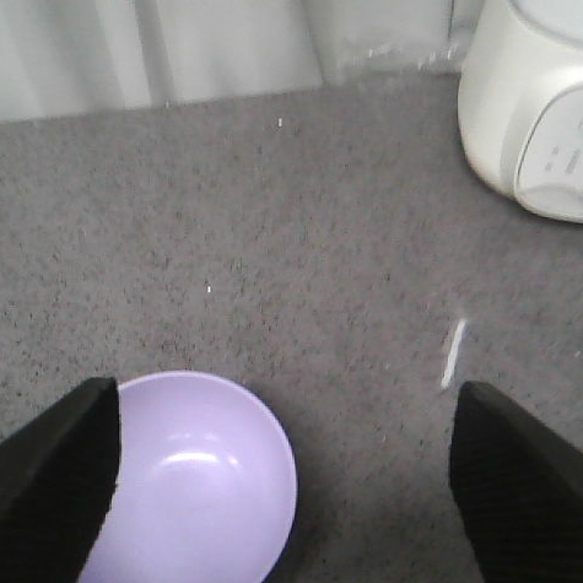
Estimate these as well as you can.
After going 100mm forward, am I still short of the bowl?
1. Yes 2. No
1.
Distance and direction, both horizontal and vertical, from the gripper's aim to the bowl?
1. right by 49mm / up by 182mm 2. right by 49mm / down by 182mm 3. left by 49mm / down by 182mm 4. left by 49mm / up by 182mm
3.
